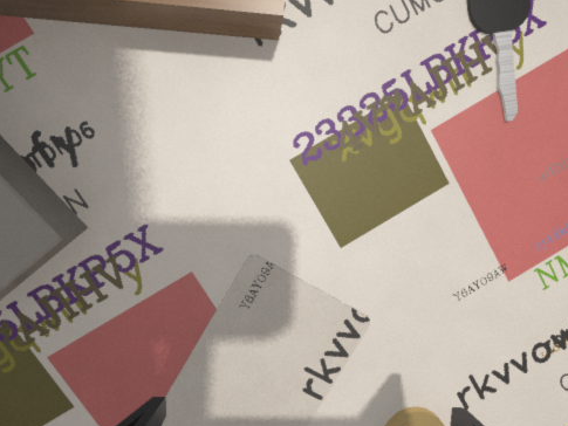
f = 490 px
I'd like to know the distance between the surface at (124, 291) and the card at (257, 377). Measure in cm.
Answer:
Approximately 5.8 cm.
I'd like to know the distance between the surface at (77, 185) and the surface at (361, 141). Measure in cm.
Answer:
Approximately 10.1 cm.
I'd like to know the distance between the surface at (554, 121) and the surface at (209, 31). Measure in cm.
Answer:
Approximately 13.1 cm.
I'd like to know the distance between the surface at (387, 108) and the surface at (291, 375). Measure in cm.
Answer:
Approximately 10.7 cm.
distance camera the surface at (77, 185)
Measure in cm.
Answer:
Around 17.4 cm.
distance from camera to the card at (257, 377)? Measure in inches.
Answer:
Looks like 7.3 in.
